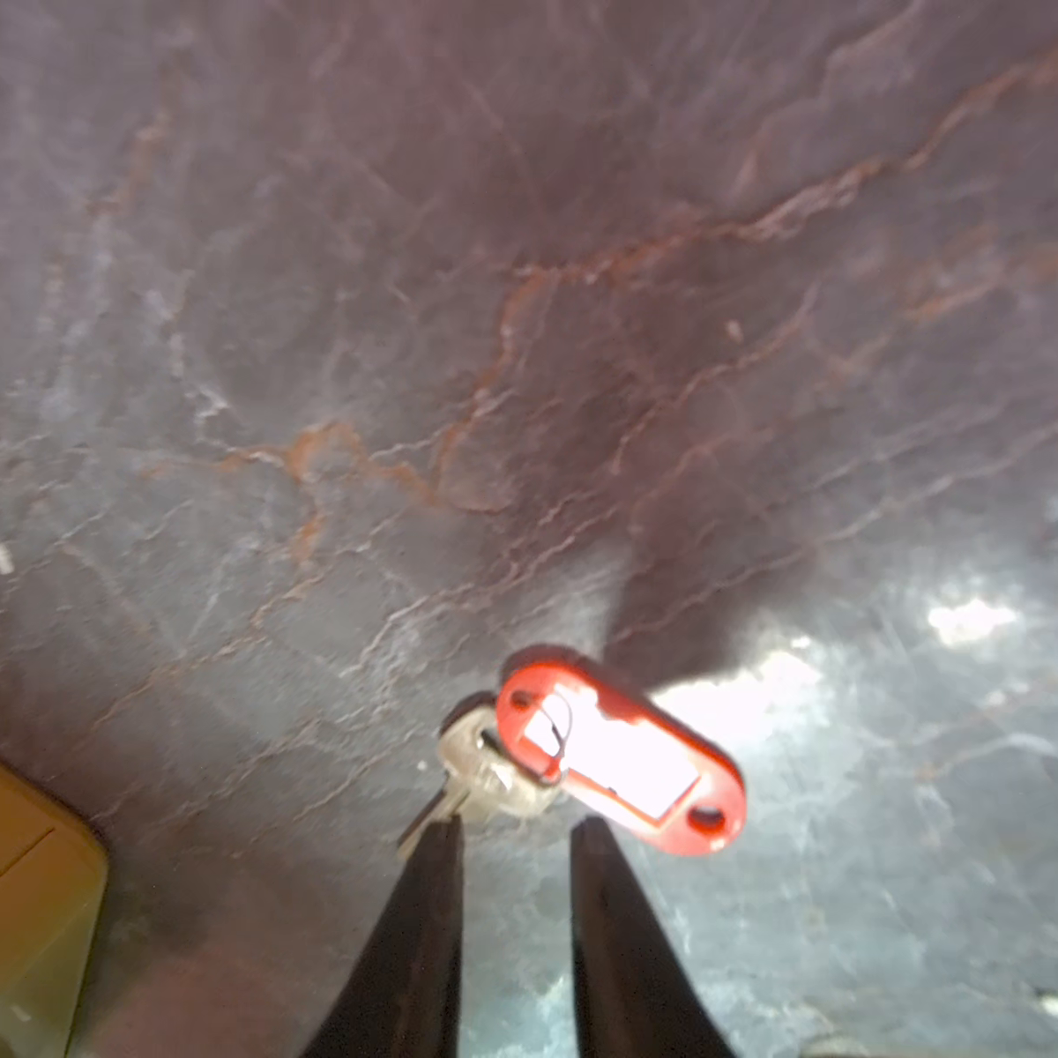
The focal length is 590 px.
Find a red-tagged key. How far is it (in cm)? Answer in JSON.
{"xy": [585, 733], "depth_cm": 11.0}
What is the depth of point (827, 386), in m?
0.080
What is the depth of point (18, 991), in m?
0.158
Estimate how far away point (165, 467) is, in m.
0.118
